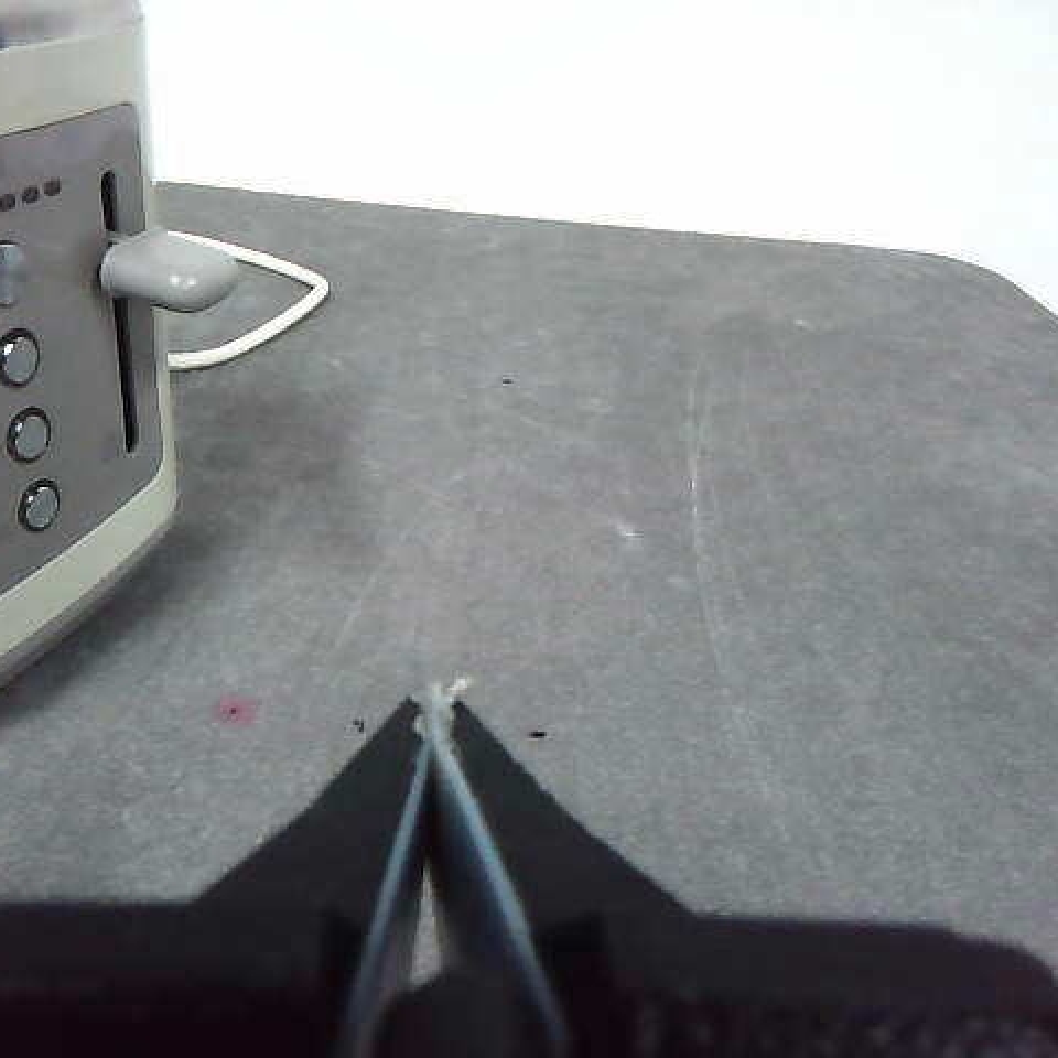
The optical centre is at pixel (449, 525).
> With the camera at the origin and axes x right, y up, z backward, what are the coordinates of the lever in centimeters?
(-7.3, 6.6, -25.1)
> Roughly where is the button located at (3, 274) relative to the camera, in centimeters? Use x right, y up, z backward for the axes and give x, y, z.
(-10.1, 5.7, -22.7)
